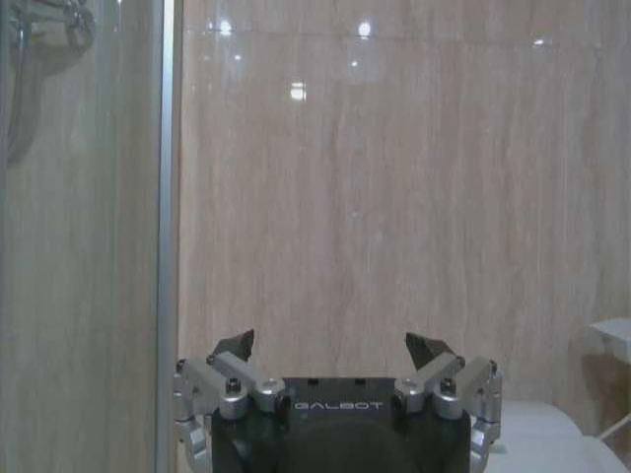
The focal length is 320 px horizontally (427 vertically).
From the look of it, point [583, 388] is 72.3 centimetres from the camera.
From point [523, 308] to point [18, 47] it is 119.7 centimetres.
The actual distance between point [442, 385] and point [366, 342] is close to 59.0 centimetres.
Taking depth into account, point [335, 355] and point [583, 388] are 56.1 centimetres apart.
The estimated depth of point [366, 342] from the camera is 72.3 centimetres.
